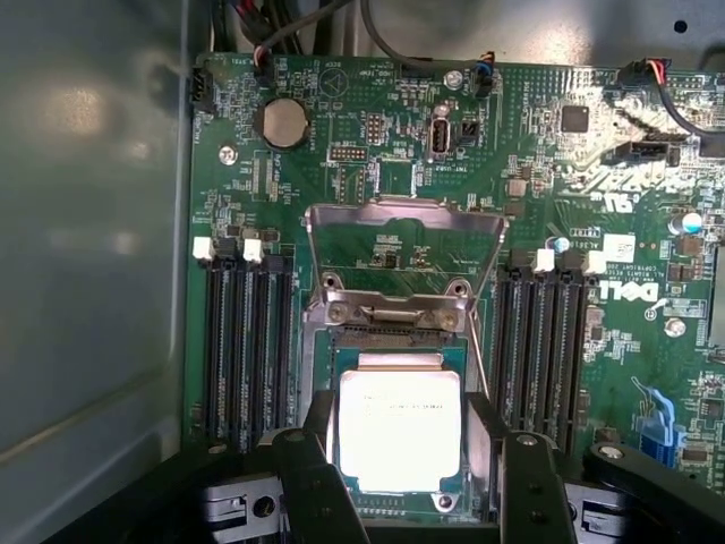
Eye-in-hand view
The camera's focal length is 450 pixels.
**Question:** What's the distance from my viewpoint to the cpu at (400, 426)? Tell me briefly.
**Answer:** Roughly 140mm.

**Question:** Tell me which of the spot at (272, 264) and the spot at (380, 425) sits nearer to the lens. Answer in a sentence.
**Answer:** The nearer one is the spot at (380, 425).

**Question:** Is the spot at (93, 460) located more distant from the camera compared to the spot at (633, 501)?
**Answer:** yep

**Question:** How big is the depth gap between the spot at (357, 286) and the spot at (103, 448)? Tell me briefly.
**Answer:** Just about 46mm.

